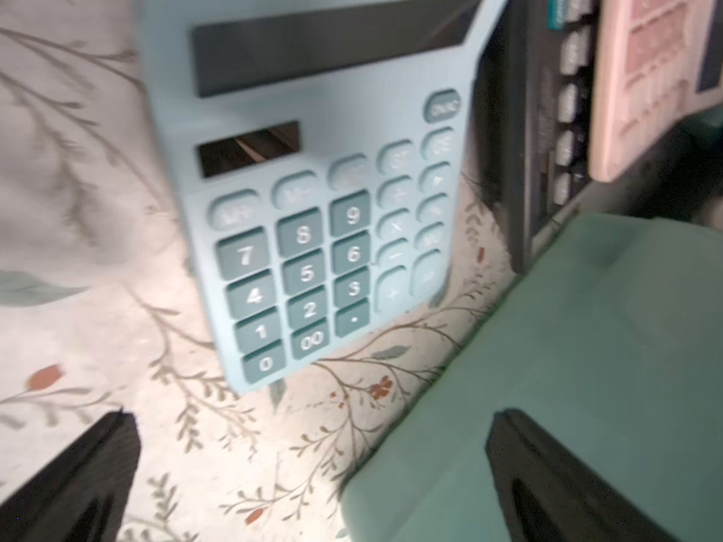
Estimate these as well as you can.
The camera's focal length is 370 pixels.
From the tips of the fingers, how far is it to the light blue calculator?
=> 9.3 cm
